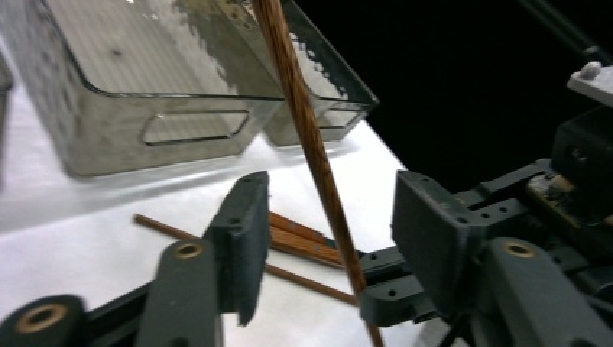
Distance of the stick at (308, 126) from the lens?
9.7 cm.
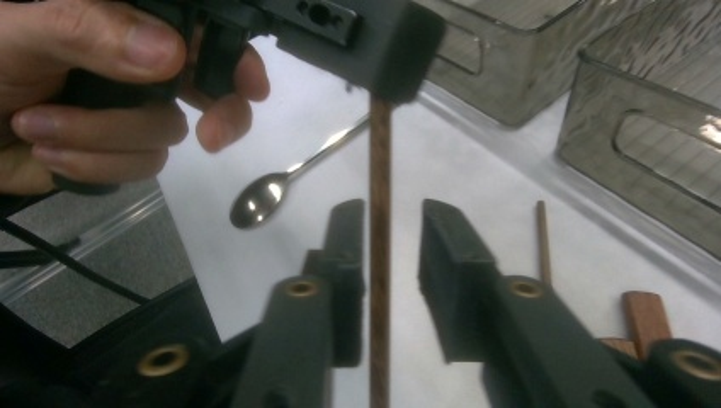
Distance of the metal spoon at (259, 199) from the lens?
27.4 cm.
